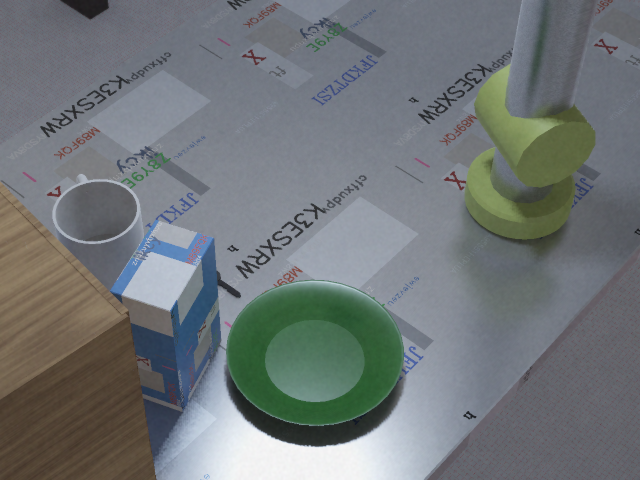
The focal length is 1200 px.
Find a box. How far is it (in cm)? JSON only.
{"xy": [172, 311], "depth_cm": 104.5}
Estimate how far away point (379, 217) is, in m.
1.333
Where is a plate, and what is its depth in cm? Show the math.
Position in the image: (315, 352)
Edge pixels: (226, 353), (403, 353)
Size in pixels = 403 − 226 = 177 px
Actual size ≈ 17.5 cm
Distance = focal length × actual size / size in pixels = 1200 × 17.5 / 177 = 118.6 cm
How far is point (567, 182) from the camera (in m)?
1.326
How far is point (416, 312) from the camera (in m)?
1.248
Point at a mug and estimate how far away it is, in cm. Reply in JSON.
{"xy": [99, 221], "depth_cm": 128.7}
